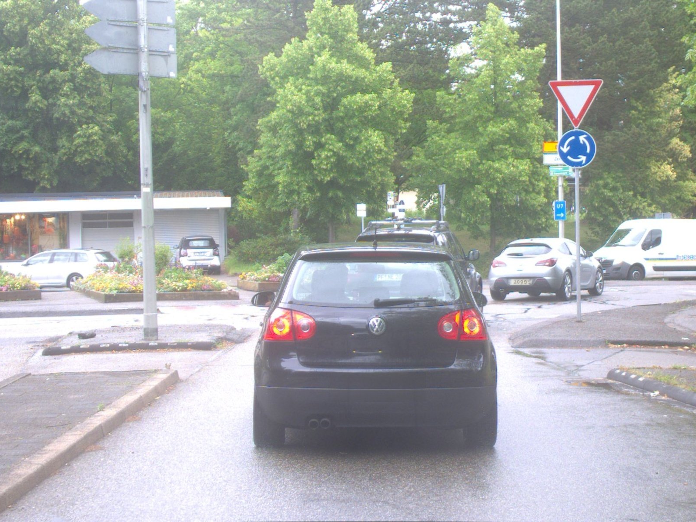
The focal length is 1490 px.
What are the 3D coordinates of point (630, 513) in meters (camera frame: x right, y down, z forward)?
(1.55, 1.38, 8.18)

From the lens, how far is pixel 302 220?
6766 centimetres

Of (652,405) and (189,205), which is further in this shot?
(189,205)

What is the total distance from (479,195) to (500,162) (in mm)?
1571

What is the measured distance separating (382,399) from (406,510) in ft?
5.09

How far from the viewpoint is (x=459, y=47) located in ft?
238

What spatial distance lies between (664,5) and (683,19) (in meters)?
1.17

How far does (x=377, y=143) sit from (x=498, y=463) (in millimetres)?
46852

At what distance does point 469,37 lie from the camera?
72.1 m

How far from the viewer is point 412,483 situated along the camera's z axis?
9.22m

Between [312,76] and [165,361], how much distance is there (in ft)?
140

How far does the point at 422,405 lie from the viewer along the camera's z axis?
32.0 feet

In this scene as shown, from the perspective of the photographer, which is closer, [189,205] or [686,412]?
[686,412]

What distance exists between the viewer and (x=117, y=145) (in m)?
78.8

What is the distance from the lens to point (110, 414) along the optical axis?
1183cm

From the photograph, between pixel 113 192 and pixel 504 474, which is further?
pixel 113 192

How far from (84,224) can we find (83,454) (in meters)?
57.1

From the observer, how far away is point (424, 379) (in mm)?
9752

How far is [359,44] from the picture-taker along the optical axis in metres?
58.3

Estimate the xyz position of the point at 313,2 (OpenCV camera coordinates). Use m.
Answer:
(-1.48, -11.09, 64.46)

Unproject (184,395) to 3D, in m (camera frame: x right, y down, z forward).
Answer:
(-1.55, 1.26, 14.15)

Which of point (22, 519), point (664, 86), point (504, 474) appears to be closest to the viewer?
point (22, 519)

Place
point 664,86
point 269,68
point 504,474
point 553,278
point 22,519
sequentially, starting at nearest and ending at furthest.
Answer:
point 22,519 < point 504,474 < point 553,278 < point 664,86 < point 269,68
